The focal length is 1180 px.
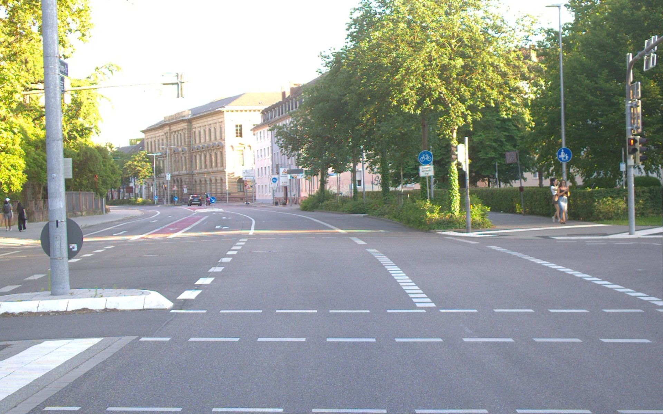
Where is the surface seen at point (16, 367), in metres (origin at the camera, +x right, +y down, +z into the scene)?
(-2.73, 1.43, 10.31)

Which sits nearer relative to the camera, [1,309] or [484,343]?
[484,343]

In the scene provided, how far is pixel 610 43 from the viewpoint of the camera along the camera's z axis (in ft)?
156

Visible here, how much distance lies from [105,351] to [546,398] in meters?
4.57

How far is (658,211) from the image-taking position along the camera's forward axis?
44.6 meters

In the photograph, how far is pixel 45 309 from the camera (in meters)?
15.4

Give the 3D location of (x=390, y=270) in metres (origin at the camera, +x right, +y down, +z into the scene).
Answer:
(1.16, 1.28, 22.47)

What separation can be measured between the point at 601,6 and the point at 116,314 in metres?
43.3

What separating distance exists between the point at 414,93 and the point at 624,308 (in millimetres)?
25789

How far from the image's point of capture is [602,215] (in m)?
46.0

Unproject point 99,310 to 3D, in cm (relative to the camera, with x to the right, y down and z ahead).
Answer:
(-297, 139, 1535)

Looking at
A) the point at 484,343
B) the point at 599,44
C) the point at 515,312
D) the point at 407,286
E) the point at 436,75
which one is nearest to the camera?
the point at 484,343

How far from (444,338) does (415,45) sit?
31230mm

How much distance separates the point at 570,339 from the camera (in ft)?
40.3

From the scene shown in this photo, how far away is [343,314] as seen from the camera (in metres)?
15.0

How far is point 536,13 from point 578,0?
51.9 ft

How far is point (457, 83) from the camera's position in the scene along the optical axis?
149 ft

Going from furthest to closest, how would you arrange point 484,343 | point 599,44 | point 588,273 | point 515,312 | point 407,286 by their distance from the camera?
point 599,44, point 588,273, point 407,286, point 515,312, point 484,343

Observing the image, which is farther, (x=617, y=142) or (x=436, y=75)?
(x=617, y=142)

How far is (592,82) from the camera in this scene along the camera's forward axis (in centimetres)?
4749

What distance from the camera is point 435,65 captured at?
4287 centimetres

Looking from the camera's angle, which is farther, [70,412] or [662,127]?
[662,127]

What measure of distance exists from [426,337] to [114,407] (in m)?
4.76
